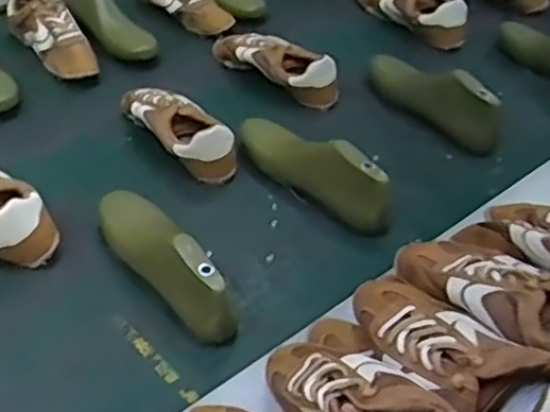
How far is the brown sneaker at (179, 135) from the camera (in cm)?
94.9
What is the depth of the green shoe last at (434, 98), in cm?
102.3
